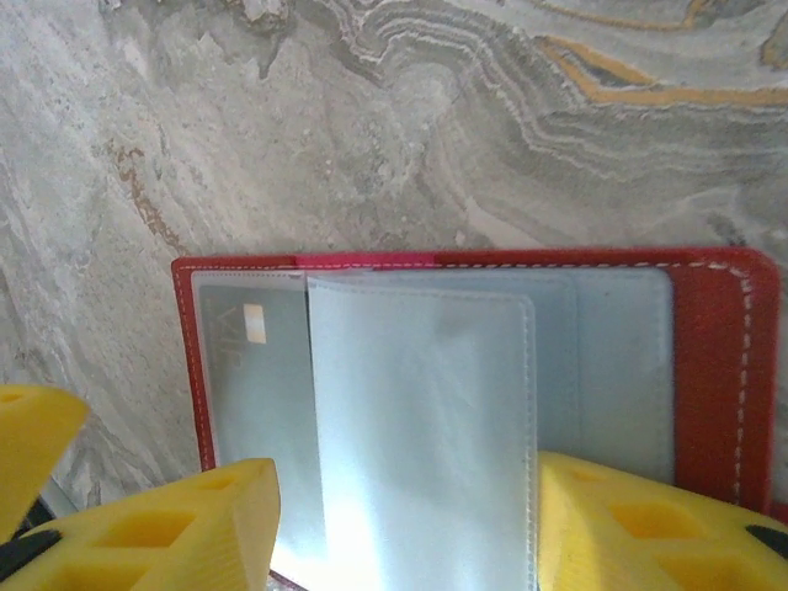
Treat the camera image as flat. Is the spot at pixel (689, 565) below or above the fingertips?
Below
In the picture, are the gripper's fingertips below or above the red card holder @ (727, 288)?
Below
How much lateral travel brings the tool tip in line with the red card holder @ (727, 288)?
Right 5.0 cm
